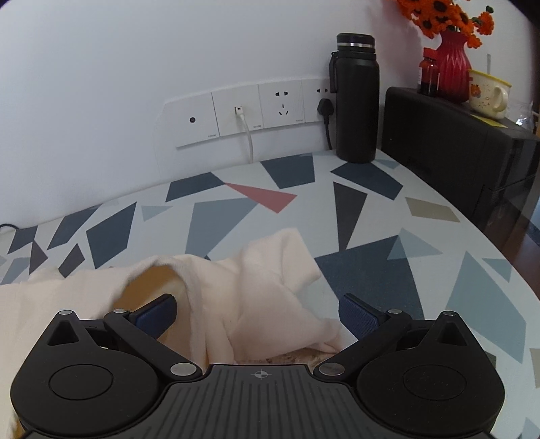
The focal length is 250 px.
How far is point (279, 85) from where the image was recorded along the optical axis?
1.323ft

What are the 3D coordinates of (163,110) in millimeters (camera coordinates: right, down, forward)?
(-167, -222, 386)

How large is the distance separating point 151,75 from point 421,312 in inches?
20.03

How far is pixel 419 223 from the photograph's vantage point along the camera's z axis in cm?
29.6

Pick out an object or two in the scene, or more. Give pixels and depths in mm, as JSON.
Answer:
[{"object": "black bottle", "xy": [356, 97], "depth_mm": 363}]

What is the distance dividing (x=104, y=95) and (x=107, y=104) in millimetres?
21

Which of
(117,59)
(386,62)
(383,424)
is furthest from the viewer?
(386,62)

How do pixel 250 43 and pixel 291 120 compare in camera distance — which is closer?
pixel 250 43

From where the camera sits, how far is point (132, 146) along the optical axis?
0.410 metres

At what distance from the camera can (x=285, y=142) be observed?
18.71 inches

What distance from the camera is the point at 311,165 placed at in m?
0.440

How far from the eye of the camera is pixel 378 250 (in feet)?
0.887

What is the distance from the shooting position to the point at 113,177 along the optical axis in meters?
0.435

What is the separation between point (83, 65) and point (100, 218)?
29.2 cm

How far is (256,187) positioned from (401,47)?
468 millimetres

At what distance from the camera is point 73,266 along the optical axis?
0.312 metres

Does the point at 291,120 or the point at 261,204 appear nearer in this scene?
the point at 261,204

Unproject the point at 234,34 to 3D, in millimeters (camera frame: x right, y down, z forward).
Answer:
(-40, -344, 331)
